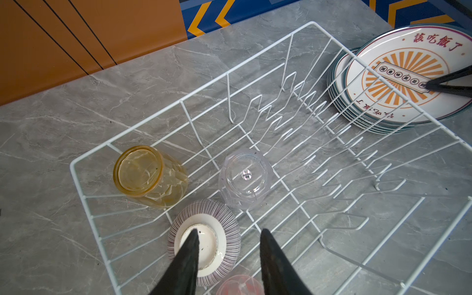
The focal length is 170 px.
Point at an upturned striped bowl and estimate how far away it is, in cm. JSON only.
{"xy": [230, 230], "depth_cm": 23.7}
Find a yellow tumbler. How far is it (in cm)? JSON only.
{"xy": [142, 171], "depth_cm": 21.1}
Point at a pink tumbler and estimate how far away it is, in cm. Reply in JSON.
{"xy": [237, 284], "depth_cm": 26.5}
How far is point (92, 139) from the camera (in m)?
0.345
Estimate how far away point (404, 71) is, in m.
0.365
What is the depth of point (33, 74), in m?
0.374
